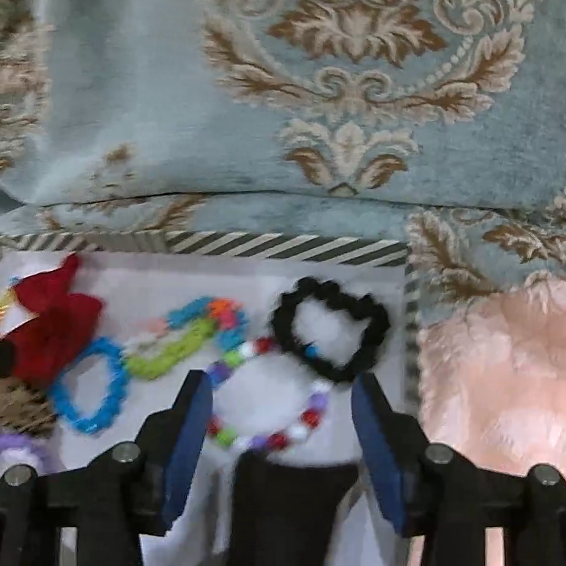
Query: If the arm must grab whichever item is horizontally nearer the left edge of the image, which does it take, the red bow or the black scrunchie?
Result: the red bow
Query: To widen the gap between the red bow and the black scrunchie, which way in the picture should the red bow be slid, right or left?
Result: left
